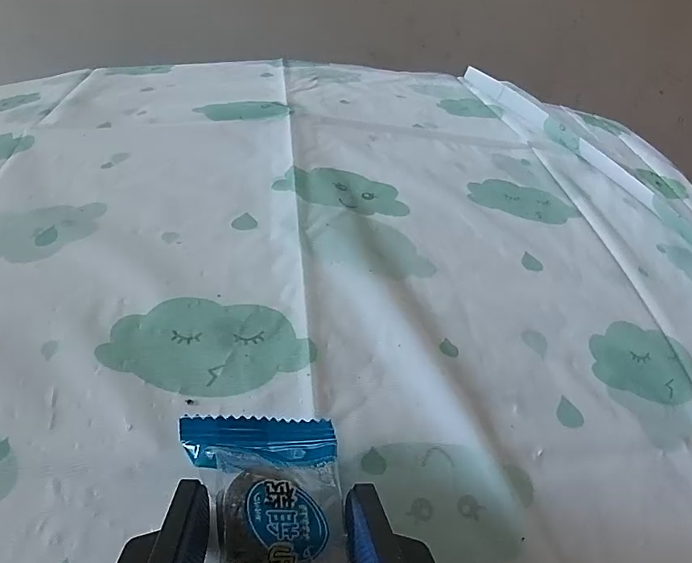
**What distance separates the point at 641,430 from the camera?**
15.8 cm

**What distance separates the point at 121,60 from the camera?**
95.5 cm

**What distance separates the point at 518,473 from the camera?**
13.8 cm

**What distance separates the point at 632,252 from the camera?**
25.5 cm

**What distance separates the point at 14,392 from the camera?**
13.3 cm

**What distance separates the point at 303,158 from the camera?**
27.1 cm

